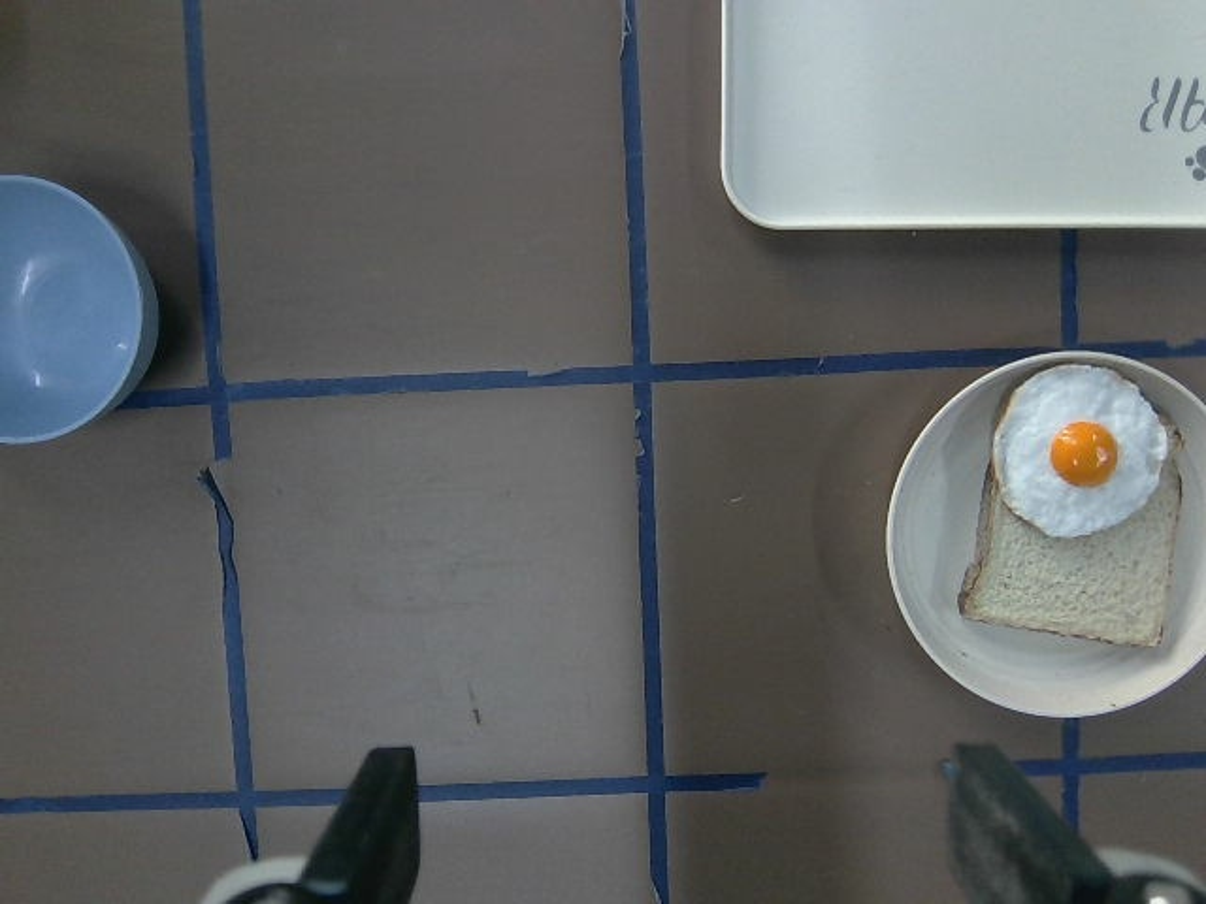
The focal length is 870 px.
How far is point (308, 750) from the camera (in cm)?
50.8
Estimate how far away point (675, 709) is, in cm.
50.4
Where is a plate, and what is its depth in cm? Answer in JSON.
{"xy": [1037, 673], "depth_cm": 49.1}
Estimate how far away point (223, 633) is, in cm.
50.3
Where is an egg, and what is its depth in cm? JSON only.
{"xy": [1078, 441], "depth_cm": 45.8}
